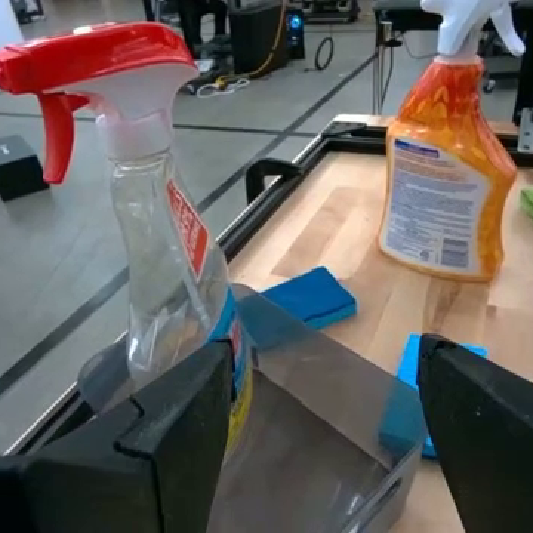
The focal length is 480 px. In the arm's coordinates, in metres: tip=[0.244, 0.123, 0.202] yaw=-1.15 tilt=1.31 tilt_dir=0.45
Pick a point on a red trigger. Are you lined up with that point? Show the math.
Red trigger: pixel (59, 136)
Going straight down, the gripper lands: below the picture
Gap right in the picture: about -0.105 m
Gap up in the picture: about 0.121 m
Picture right, in the arm's axes = (cos(yaw), sin(yaw)) = (cos(-1.15), sin(-1.15)) = (0.408, -0.913)
Picture up, in the arm's axes = (-sin(yaw), cos(yaw)) = (0.913, 0.408)
Move = gap right * picture right + gap up * picture up = -0.105 * (0.408, -0.913) + 0.121 * (0.913, 0.408) = (0.068, 0.145) m
New position = tip + move = (0.244, 0.123) + (0.068, 0.145) = (0.312, 0.268) m
Distance to move = sqrt(0.068^2 + 0.145^2) = 0.160 m
Lined up (within 0.02 m)? 0.160 >= 0.02, so no
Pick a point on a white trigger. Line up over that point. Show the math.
White trigger: pixel (462, 25)
Going straight down, the gripper lands: below the picture
Gap right in the picture: about 0.131 m
Gap up in the picture: about 0.337 m
Picture right, in the arm's axes = (cos(yaw), sin(yaw)) = (cos(-1.15), sin(-1.15)) = (0.408, -0.913)
Picture up, in the arm's axes = (-sin(yaw), cos(yaw)) = (0.913, 0.408)
Move = gap right * picture right + gap up * picture up = 0.131 * (0.408, -0.913) + 0.337 * (0.913, 0.408) = (0.361, 0.018) m
New position = tip + move = (0.244, 0.123) + (0.361, 0.018) = (0.605, 0.141) m
Distance to move = sqrt(0.361^2 + 0.018^2) = 0.361 m
Lined up already (within 0.02 m)? 0.361 >= 0.02, so no
